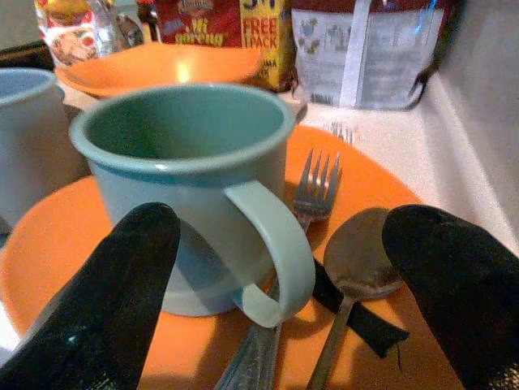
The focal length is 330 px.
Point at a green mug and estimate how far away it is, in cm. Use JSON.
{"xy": [190, 187], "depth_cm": 10.0}
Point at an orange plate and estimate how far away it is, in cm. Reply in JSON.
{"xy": [48, 244], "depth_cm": 16.9}
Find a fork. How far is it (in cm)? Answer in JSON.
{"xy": [312, 190], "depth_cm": 21.1}
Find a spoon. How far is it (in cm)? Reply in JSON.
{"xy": [353, 268], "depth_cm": 15.2}
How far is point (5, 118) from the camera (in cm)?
17.0
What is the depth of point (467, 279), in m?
0.07
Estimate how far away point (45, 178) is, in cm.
19.7
